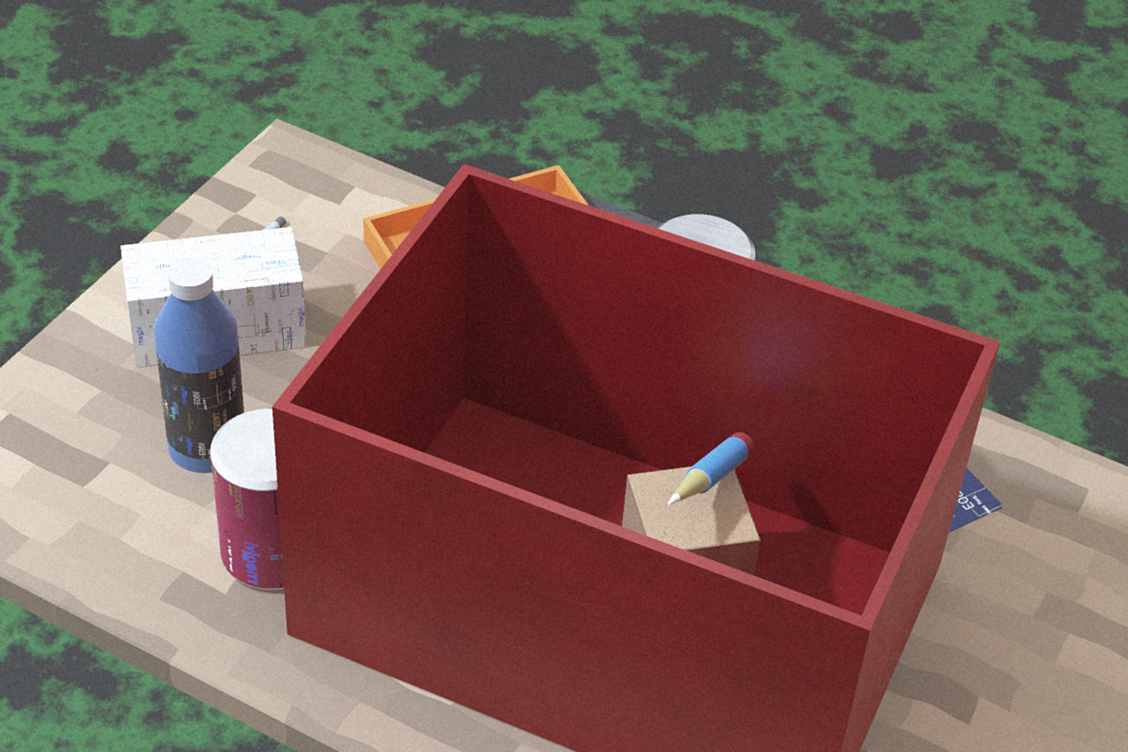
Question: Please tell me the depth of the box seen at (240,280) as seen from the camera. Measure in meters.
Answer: 1.58 m

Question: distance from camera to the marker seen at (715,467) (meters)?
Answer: 1.41 m

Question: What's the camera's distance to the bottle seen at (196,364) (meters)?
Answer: 1.46 m

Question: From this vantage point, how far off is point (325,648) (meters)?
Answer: 1.43 m

